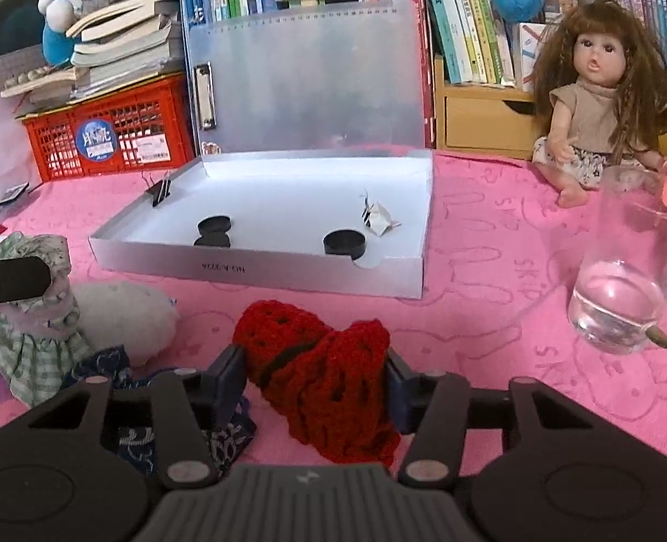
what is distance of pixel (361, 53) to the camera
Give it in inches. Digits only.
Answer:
18.9
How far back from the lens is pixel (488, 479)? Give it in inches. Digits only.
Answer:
2.1
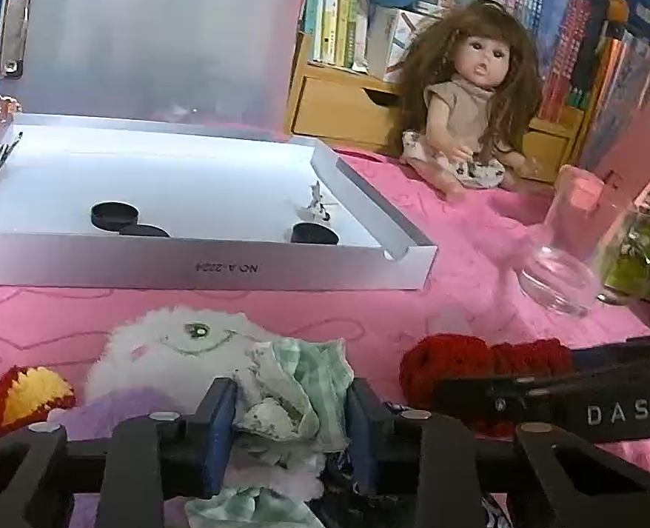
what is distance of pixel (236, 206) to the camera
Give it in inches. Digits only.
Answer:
16.8
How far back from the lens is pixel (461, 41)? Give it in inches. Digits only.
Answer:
24.1
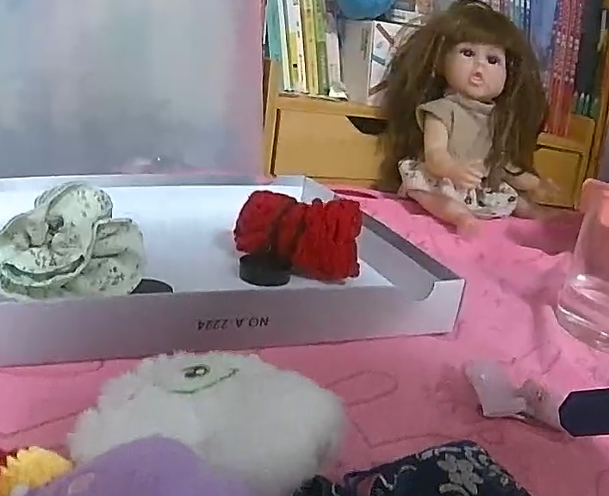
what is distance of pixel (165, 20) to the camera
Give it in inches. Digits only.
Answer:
22.1
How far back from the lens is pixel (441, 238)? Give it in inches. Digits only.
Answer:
22.4
